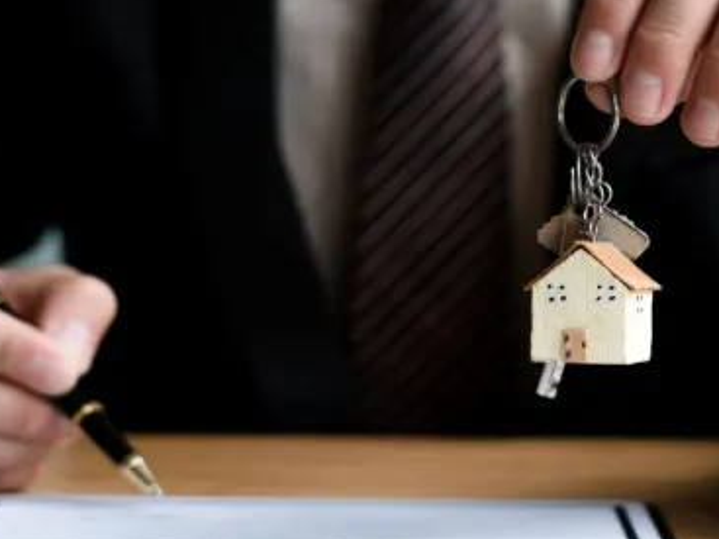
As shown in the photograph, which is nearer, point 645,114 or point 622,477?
point 645,114

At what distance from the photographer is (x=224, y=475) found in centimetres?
68

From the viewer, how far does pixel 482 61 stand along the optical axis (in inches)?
27.4

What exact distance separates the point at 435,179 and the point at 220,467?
0.57ft

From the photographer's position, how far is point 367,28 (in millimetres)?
715

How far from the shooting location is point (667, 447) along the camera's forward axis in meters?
0.70

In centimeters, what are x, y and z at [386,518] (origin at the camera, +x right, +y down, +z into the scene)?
(1, 10, 61)

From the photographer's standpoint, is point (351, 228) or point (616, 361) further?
point (351, 228)

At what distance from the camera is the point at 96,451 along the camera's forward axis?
0.69 meters

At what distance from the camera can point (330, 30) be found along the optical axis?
0.72 meters

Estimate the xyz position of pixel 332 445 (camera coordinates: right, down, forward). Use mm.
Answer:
(-13, 87, 722)

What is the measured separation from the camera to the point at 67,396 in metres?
0.64

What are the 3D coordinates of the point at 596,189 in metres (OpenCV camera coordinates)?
(0.09, -0.03, 0.55)

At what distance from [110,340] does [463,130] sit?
0.67 feet

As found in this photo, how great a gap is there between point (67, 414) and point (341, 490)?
13 cm

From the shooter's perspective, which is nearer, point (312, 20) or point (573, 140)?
point (573, 140)

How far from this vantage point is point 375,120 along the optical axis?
28.1 inches

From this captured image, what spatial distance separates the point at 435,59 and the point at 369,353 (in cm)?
15

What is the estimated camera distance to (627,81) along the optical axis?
52 centimetres

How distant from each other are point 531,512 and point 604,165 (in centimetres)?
15

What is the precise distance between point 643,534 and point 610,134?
0.16 meters
